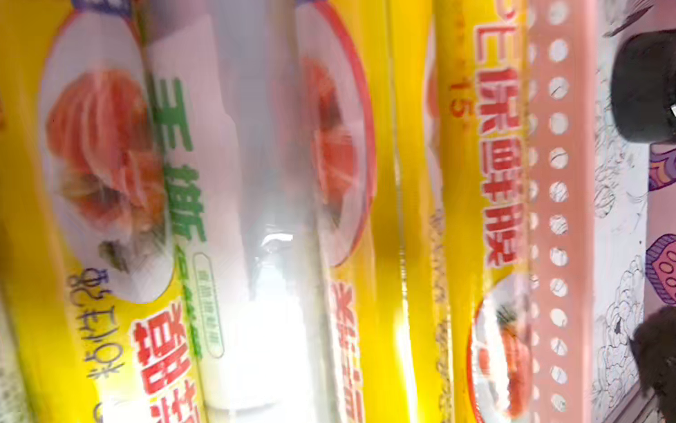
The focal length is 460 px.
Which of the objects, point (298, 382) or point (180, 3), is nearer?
point (180, 3)

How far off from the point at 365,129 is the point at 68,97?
66 mm

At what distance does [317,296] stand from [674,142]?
0.342 meters

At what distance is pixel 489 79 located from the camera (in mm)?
137

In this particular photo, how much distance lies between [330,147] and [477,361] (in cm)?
9.2

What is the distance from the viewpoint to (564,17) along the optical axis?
0.537 feet

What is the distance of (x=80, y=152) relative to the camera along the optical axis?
4.85 inches

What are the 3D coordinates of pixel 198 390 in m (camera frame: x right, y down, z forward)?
(-0.039, 0.050, 0.153)

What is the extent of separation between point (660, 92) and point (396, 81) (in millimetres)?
305

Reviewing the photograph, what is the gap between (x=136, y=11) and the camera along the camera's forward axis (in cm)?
13.0

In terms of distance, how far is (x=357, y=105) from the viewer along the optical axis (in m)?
0.119

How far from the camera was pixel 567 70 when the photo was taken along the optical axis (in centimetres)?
16.7

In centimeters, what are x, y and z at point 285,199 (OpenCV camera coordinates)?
(-1.4, -0.4, 14.7)

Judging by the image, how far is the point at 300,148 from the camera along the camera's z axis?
0.148m

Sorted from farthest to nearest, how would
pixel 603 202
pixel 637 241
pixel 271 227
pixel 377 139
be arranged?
pixel 637 241, pixel 603 202, pixel 271 227, pixel 377 139

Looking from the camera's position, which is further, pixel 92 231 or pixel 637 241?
pixel 637 241

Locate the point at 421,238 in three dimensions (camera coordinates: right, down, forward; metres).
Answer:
(0.024, 0.007, 0.130)

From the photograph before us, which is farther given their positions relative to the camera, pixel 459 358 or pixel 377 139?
pixel 459 358

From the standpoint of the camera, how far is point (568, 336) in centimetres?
19.7

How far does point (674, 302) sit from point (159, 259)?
0.539 meters

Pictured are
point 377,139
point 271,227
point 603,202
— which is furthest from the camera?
point 603,202

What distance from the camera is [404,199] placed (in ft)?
0.412
